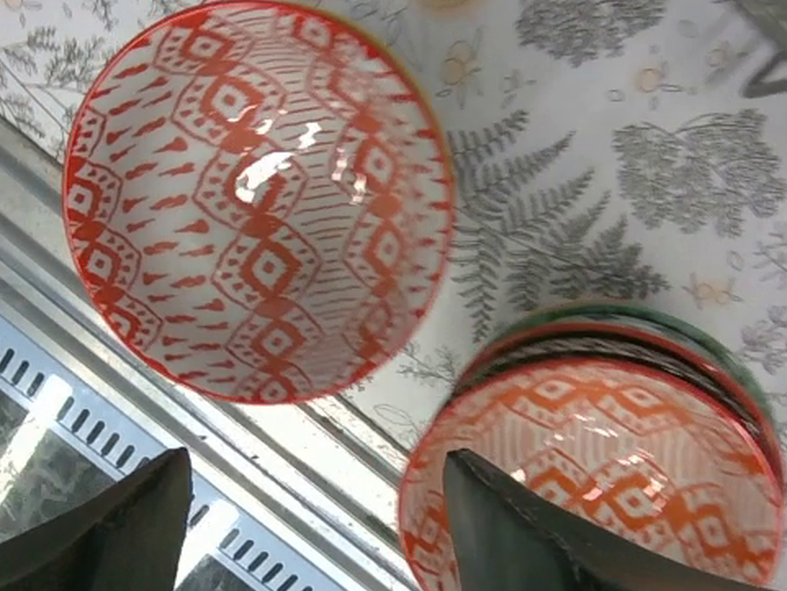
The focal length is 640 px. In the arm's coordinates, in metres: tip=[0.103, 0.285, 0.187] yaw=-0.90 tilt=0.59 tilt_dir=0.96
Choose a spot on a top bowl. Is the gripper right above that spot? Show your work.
Top bowl: pixel (257, 177)
Spot straight below the gripper: (354, 379)
Offset right in the picture ≈ -0.042 m
Offset up in the picture ≈ 0.061 m
Picture right, in the arm's axes = (cos(yaw), sin(yaw)) = (cos(-0.90), sin(-0.90)) = (0.622, -0.783)
Picture up, in the arm's axes = (-sin(yaw), cos(yaw)) = (0.783, 0.622)
Move = offset right × picture right + offset up × picture up = -0.042 × (0.622, -0.783) + 0.061 × (0.783, 0.622) = (0.022, 0.071) m
Goal = tip + move = (0.103, 0.285) + (0.022, 0.071) = (0.125, 0.356) m
Distance to move = √(0.022² + 0.071²) = 0.074 m
Lined up (within 0.02 m)? 0.074 ≥ 0.02, so no
